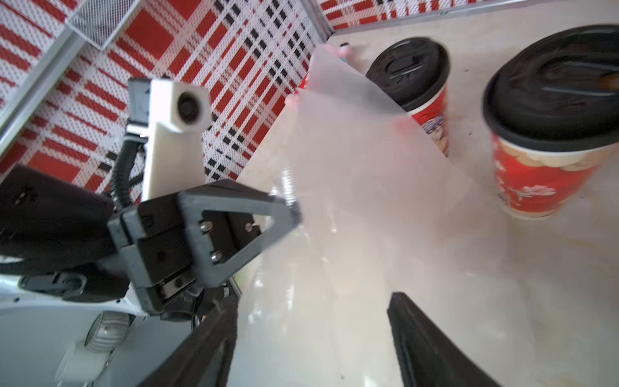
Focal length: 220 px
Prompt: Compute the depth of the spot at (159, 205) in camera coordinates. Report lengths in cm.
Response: Estimated at 13.7 centimeters.

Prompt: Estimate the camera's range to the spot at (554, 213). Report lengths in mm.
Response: Close to 249 millimeters.

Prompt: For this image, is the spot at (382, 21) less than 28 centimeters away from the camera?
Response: No.

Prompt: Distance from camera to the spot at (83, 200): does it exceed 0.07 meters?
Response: Yes.

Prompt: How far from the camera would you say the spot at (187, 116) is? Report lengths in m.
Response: The depth is 0.155 meters.

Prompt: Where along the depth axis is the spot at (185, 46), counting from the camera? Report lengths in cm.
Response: Roughly 55.2 centimeters from the viewpoint.

